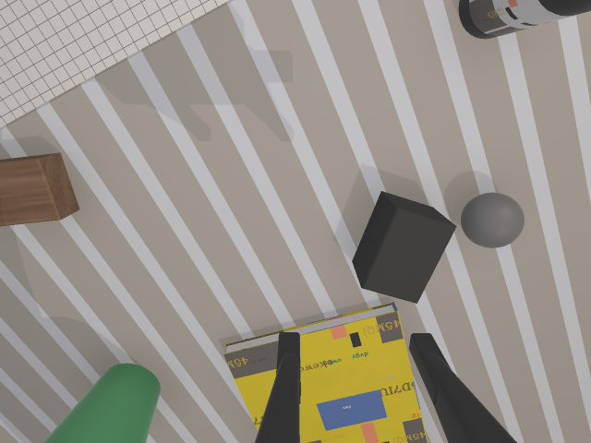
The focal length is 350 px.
Prompt: farther from camera: the point at <258, 138> than the book at <339, 378>? Write 1 for yes and 0 for no.
Response: 0

Prompt: Need the closer of the cup at <113, 409> and the ball at <492, 220> to the camera. Tell me briefly.
Response: That's the ball.

Prompt: Which sits closer to the camera, the point at <355, 356> or the block at <401, 247>, in this frame? Tell me briefly.
Response: The block at <401, 247>.

Prompt: In three-dimensional space, how far apart are the cup at <113, 409> and the book at <339, 378>? I need it in centimetres. Tell me briefly.
Response: I get 20 centimetres.

Prompt: distance camera the point at <347, 91>
I need it in centimetres. Tell me briefly.
Response: The point at <347, 91> sits about 25 centimetres away.

Prompt: When you look at this photo, can you tell me which of the two, the point at <243, 313> or the point at <488, 114>, is positioned farther away from the camera that took it? Tell me briefly.
Response: The point at <243, 313> is farther.

